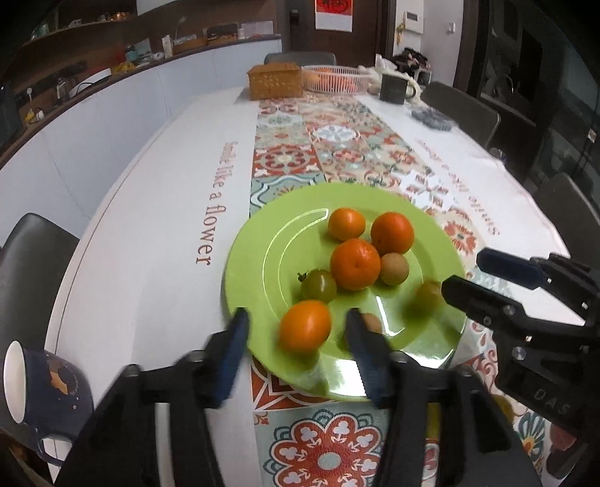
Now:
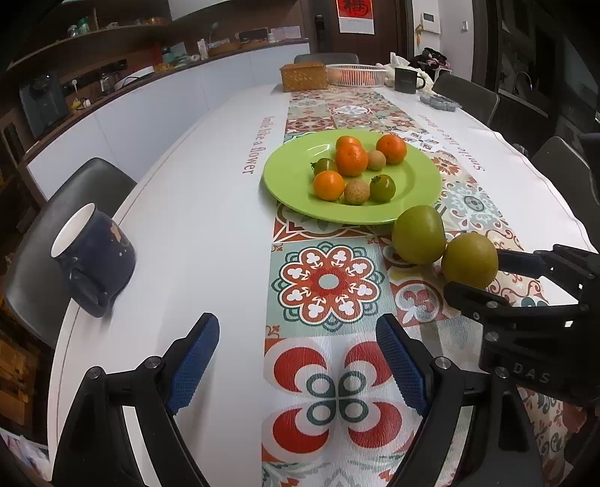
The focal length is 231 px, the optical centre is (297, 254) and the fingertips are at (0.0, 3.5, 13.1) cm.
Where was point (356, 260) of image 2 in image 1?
[360, 431]
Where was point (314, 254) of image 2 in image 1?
[309, 428]
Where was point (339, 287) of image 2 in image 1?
[342, 466]
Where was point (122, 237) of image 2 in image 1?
[69, 384]
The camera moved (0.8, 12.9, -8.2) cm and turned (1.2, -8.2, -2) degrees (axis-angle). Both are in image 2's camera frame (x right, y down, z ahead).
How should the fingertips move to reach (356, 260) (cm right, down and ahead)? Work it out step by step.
In image 1: (360, 431)
Lens distortion: too large to triangulate
Depth ≈ 19.8 cm
Right of the camera = (x - centre x) * depth / focal length = (356 - 297) * 19.8 / 231 = 5.1 cm
Down from the camera = (y - centre y) * depth / focal length = (260 - 254) * 19.8 / 231 = 0.5 cm
Offset = (right, down, depth) - fingertips = (5.1, 0.5, 19.8) - (0.0, 3.5, 13.1) = (5.1, -3.0, 6.7) cm
If I closed now, would that point be between the fingertips? no
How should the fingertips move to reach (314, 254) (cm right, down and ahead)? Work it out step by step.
In image 1: (309, 428)
Lens distortion: too large to triangulate
Depth ≈ 20.8 cm
Right of the camera = (x - centre x) * depth / focal length = (314 - 297) * 20.8 / 231 = 1.5 cm
Down from the camera = (y - centre y) * depth / focal length = (254 - 254) * 20.8 / 231 = 0.0 cm
Offset = (right, down, depth) - fingertips = (1.5, 0.0, 20.8) - (0.0, 3.5, 13.1) = (1.5, -3.5, 7.7) cm
If I closed now, would that point be between the fingertips? no
